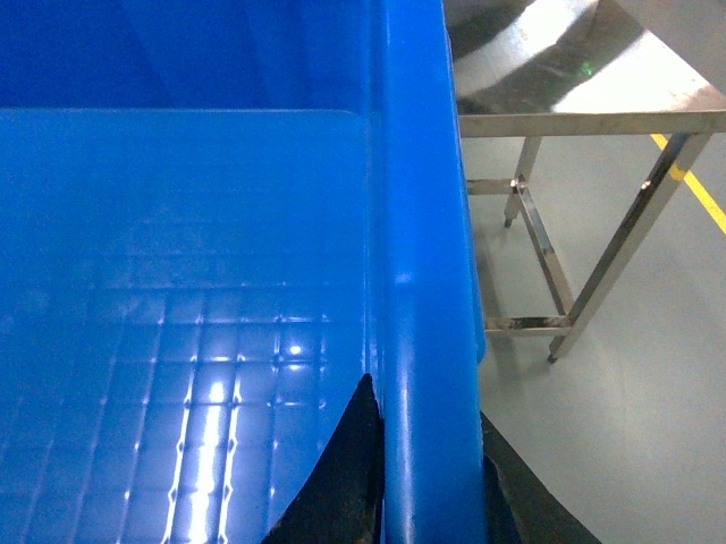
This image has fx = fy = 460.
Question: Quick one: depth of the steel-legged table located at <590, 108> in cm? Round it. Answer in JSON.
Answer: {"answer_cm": 67}

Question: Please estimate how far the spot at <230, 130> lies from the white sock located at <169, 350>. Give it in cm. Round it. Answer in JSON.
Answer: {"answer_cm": null}

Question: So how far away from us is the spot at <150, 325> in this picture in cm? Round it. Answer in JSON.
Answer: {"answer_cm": 24}

